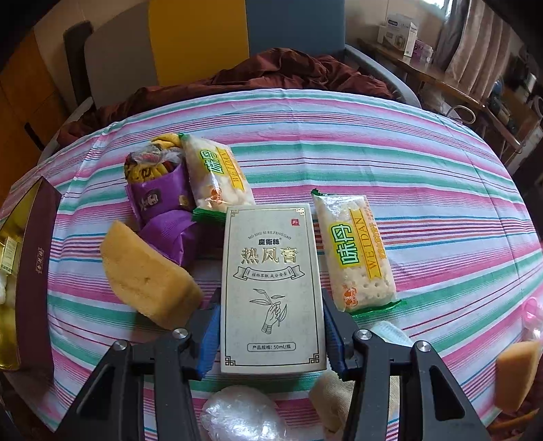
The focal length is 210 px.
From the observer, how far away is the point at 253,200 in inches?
6.62

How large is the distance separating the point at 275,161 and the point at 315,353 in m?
0.183

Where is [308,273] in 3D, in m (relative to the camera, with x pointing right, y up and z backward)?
(0.019, -0.026, -0.102)

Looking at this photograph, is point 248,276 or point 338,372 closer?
point 338,372

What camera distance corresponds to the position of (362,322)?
0.429ft

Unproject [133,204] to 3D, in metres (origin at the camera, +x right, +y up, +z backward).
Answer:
(-0.118, 0.016, -0.152)

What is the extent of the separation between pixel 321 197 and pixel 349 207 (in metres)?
0.025

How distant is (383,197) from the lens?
192 mm

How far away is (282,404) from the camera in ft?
0.330

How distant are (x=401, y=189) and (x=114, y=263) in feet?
0.849

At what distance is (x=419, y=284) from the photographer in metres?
0.143

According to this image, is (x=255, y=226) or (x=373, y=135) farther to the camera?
(x=373, y=135)

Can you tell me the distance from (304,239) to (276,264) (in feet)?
0.067

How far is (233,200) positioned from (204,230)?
0.029 m

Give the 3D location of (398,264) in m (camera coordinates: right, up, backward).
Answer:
(0.109, -0.036, -0.154)

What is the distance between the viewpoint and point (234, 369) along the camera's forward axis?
78 mm

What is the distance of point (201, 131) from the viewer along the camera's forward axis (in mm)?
248

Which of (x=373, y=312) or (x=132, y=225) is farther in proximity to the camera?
(x=132, y=225)

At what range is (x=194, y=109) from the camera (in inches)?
11.08

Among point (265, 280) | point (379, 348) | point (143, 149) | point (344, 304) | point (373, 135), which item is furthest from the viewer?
point (373, 135)

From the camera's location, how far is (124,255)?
91mm

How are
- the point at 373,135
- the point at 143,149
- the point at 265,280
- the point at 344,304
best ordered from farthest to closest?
the point at 373,135
the point at 143,149
the point at 344,304
the point at 265,280

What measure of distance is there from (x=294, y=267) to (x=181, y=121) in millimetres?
275
